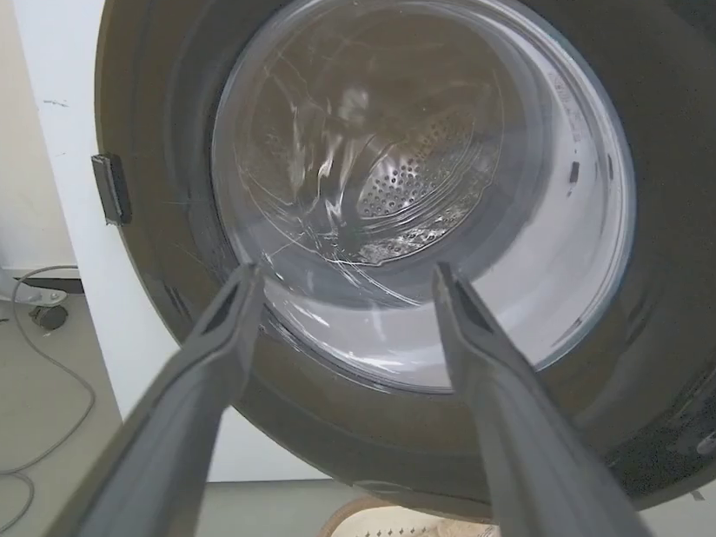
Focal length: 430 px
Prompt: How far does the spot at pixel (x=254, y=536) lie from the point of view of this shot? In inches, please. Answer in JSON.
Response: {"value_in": 22.4}

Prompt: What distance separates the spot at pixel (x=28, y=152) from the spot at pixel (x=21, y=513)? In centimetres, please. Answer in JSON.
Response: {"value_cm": 68.9}

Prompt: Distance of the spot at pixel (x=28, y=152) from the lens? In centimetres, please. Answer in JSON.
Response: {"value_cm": 86.4}

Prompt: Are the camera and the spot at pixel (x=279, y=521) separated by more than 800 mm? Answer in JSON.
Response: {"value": false}

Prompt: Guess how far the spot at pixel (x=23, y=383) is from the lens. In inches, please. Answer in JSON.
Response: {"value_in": 31.2}

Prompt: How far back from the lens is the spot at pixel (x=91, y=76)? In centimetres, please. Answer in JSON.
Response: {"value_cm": 33.9}

